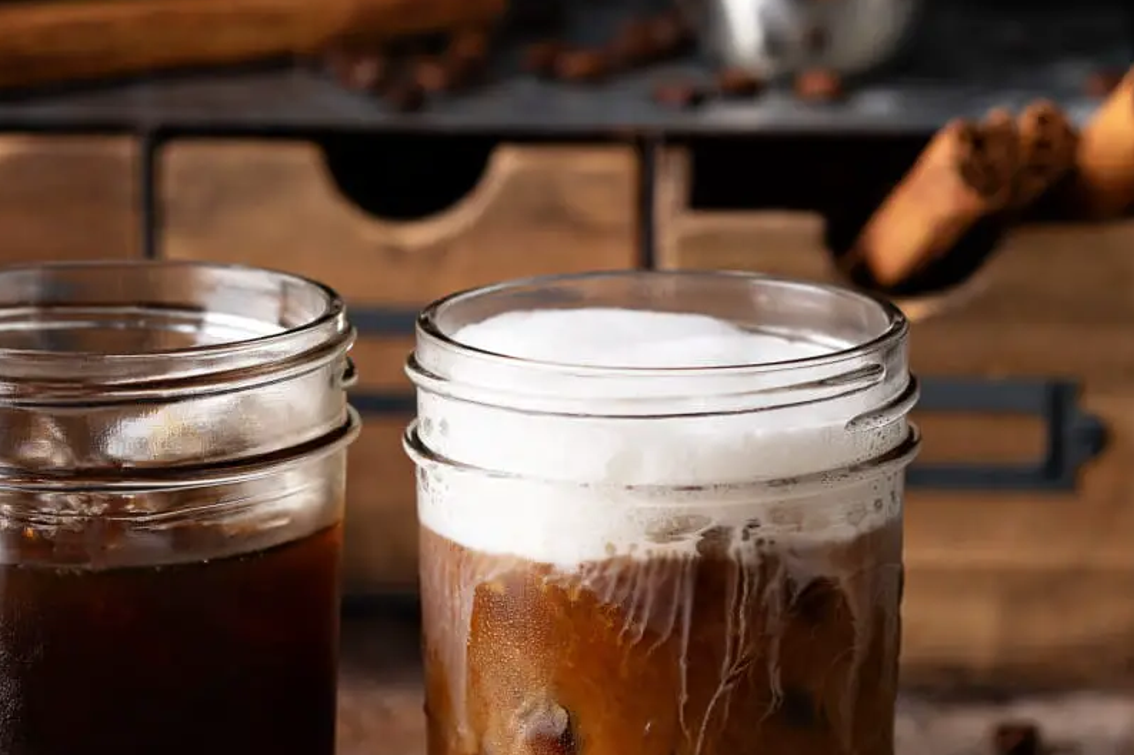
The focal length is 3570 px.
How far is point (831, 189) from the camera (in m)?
0.706
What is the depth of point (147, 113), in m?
0.678
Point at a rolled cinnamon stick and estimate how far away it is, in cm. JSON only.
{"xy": [940, 199], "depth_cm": 61.4}
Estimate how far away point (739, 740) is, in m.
0.477
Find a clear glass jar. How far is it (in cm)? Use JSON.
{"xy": [661, 650], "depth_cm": 47.3}
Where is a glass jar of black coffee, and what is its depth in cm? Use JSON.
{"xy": [104, 632], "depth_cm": 47.9}
